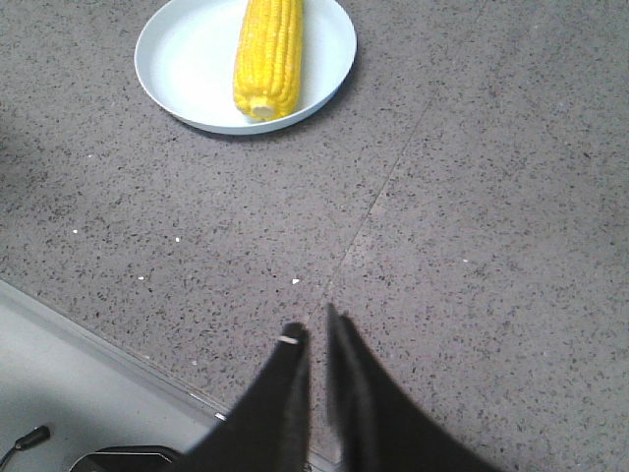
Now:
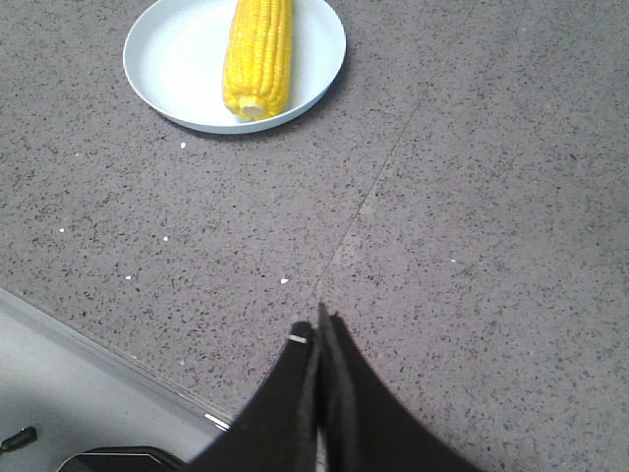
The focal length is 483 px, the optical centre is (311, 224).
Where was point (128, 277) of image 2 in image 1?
[141, 278]
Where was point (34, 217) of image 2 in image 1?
[48, 219]
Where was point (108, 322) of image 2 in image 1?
[121, 322]
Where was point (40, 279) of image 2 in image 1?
[54, 280]
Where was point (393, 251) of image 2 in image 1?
[405, 251]
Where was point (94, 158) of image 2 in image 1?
[107, 160]
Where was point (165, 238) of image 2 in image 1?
[177, 239]
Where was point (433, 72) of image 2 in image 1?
[444, 70]
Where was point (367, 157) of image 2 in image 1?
[377, 157]
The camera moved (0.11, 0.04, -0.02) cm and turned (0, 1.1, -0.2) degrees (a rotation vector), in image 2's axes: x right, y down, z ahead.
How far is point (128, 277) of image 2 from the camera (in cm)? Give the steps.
In image 1: (141, 278)
Lens distortion: small
With the camera's turn undone = (141, 278) rotated by (0, -1.1, 0.2) degrees = (130, 278)
Disparity in x = 130 − 128 = 2 px, too small to triangulate
Depth ≈ 32.1 cm
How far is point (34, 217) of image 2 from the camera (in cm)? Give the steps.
In image 1: (48, 219)
Lens distortion: small
With the camera's turn undone = (48, 219) rotated by (0, -1.1, 0.2) degrees = (36, 218)
Disparity in x = 36 − 34 = 2 px, too small to triangulate
Depth ≈ 34.5 cm
